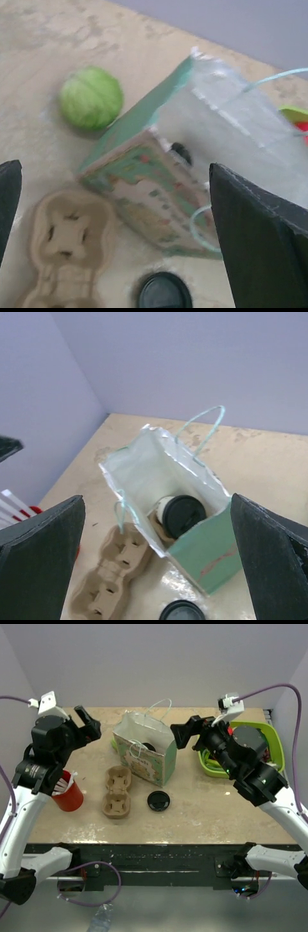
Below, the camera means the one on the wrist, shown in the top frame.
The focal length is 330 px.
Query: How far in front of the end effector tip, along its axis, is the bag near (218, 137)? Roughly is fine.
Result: About 176 mm
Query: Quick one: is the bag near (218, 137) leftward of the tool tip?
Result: No
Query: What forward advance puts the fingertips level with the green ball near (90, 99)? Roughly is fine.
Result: About 252 mm
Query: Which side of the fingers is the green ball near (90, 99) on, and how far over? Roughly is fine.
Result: Left 50 mm
